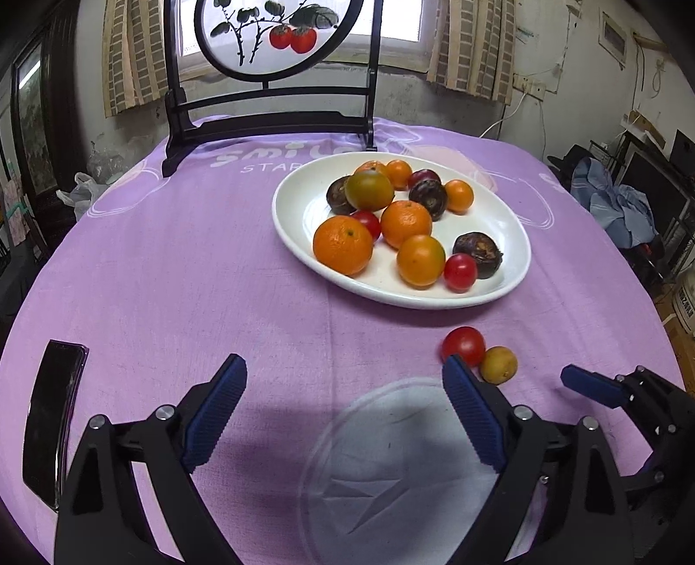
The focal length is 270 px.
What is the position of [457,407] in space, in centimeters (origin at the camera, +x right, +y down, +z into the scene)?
(4.5, 5.1, 9.5)

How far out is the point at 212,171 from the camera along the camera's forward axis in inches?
13.32

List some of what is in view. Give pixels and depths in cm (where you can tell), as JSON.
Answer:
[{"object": "white oval plate", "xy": [300, 208], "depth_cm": 25.9}, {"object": "black stand", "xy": [269, 116], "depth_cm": 38.0}, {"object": "small yellow-brown fruit", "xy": [499, 364], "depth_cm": 15.0}, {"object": "black phone", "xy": [50, 417]}, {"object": "red tomato", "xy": [463, 346], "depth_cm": 15.8}]

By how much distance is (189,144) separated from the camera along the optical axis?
15.21 inches

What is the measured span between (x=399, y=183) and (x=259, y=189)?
168 mm

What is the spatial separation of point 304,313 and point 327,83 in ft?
3.265

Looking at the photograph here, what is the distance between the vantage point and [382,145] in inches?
16.93

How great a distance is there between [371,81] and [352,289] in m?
0.352

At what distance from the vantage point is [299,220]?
0.248 m

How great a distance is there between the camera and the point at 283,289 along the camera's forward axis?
205mm

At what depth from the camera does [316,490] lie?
0.374 feet

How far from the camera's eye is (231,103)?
2.706 feet

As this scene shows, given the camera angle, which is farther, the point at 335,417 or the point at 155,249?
the point at 155,249

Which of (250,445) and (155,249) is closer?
(250,445)

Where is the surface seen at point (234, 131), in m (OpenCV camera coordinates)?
(-0.196, -0.265, 0.386)

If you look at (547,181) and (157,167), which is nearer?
(157,167)

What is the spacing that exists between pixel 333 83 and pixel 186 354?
40.92 inches

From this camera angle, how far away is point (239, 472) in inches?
4.54
